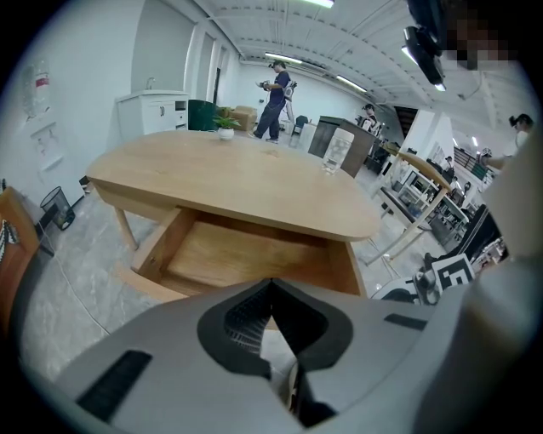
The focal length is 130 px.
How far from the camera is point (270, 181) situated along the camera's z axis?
0.866 ft

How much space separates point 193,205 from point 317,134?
1991 millimetres

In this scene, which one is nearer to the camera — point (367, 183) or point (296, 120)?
point (367, 183)

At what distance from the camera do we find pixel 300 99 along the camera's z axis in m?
3.725

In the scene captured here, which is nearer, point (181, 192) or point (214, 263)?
point (181, 192)

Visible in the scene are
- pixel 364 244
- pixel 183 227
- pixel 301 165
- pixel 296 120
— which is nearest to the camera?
pixel 183 227

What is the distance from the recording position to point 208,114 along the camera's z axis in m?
1.933

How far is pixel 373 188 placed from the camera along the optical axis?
2.093m

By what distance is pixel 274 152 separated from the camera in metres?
0.433

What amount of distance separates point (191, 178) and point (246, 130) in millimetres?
3647

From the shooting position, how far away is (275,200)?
0.218 metres

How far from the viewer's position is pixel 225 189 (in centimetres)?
20.9

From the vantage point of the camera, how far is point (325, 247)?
309mm

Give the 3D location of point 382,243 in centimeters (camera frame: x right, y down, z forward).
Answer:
(100.0, 24.2, 93.7)

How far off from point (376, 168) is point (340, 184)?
4.990 m

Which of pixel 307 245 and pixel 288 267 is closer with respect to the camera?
pixel 288 267

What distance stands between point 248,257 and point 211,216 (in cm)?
13.2

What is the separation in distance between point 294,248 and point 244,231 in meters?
0.121

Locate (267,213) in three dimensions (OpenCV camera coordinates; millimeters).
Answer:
(-6, -6, 190)

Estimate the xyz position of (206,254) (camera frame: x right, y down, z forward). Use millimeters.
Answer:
(-128, 75, 232)

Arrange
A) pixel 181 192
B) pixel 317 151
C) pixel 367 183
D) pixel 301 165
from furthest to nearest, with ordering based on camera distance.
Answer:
pixel 367 183 → pixel 317 151 → pixel 301 165 → pixel 181 192

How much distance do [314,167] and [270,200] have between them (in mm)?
293

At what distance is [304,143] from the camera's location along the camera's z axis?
294.0 centimetres
